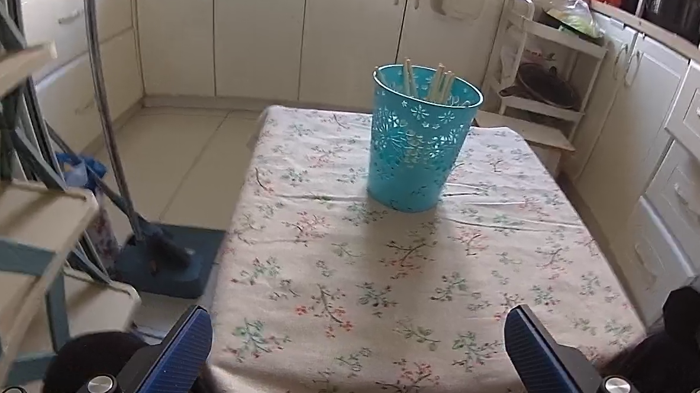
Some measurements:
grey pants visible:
No
floral-cloth tabletop (x, y):
394,295
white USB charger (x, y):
Not in the image
the turquoise perforated plastic basket measured width:
114 mm
